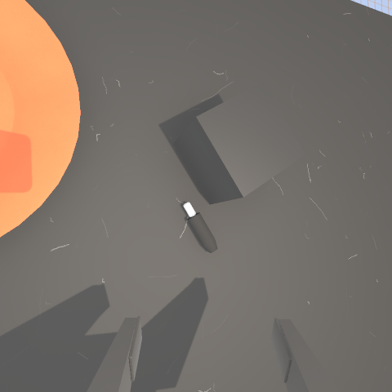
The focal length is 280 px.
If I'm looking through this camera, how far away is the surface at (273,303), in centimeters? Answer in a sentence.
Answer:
It's 22.7 centimeters away.
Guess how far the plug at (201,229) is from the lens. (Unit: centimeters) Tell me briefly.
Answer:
Estimated at 20.4 centimeters.
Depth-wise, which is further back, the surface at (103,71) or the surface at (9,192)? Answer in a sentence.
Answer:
The surface at (103,71) is the more distant one.
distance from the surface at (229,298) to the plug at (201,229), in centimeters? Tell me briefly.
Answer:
About 6.0 centimeters apart.
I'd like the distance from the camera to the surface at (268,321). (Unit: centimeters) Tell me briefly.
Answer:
Maybe 22.4 centimeters.
